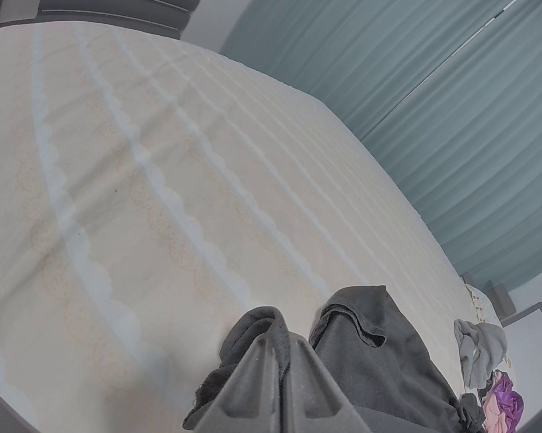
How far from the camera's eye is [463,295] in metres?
0.742

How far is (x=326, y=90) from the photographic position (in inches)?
55.19

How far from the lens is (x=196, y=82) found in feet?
1.037

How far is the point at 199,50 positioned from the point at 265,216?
551 millimetres

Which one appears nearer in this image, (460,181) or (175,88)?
(175,88)

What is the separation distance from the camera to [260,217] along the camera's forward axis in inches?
8.29

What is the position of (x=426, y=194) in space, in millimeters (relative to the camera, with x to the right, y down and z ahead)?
(1075, -171, 1227)

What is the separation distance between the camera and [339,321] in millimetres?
162

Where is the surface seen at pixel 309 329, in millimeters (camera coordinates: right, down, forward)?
(32, 96, 160)

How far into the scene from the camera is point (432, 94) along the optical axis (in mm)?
1016

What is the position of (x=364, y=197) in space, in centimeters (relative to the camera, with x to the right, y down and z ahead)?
(22.2, -4.8, 46.8)

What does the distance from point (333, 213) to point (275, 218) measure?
0.128 meters

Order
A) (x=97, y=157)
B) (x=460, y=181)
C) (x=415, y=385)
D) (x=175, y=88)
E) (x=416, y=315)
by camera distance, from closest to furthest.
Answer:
(x=97, y=157) → (x=415, y=385) → (x=175, y=88) → (x=416, y=315) → (x=460, y=181)

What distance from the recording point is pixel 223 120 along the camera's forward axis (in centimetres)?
28.5

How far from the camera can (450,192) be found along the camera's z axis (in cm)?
112.7

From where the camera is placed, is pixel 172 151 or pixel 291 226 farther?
pixel 291 226

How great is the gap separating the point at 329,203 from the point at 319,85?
1.492 metres

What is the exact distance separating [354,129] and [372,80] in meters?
0.375

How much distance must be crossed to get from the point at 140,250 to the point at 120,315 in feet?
0.143

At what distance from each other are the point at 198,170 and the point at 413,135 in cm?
149.8

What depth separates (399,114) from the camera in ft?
3.870

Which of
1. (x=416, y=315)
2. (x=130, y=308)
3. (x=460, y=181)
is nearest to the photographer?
(x=130, y=308)

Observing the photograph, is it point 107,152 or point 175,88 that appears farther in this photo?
point 175,88
